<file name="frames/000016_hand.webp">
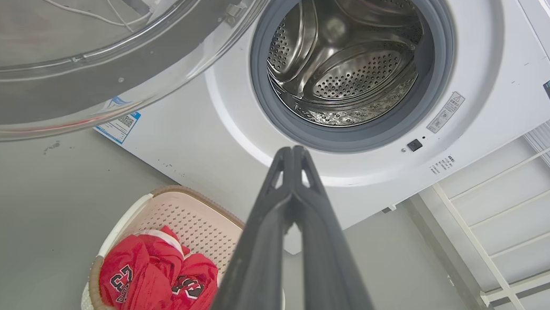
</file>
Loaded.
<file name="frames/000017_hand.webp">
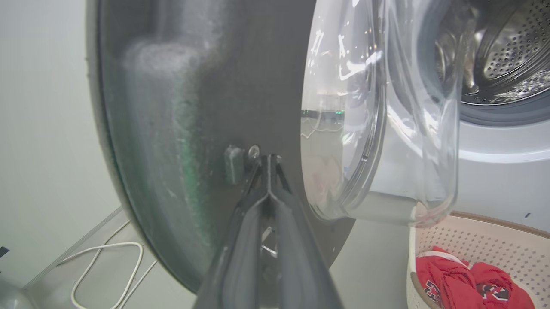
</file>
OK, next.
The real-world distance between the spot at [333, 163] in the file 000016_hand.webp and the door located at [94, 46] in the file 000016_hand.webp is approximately 44.5 cm.
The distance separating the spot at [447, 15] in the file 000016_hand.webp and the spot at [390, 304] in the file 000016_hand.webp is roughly 104.3 cm.
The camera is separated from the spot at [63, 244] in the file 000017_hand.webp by 62.7 cm.
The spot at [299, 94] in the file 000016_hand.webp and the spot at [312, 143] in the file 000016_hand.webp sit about 39.6 cm from each other.
